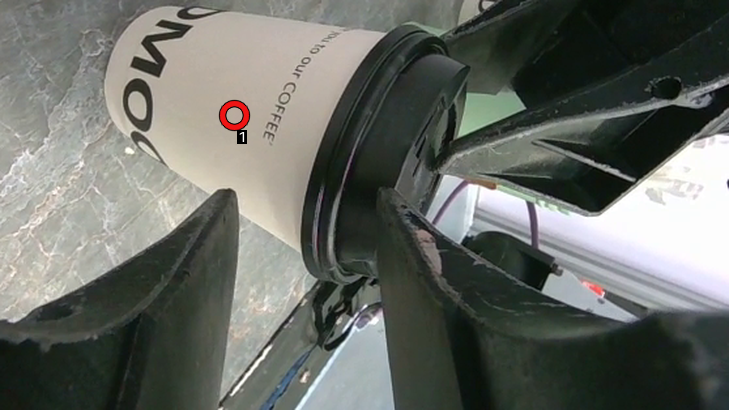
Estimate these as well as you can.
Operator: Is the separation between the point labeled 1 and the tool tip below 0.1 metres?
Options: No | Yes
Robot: Yes
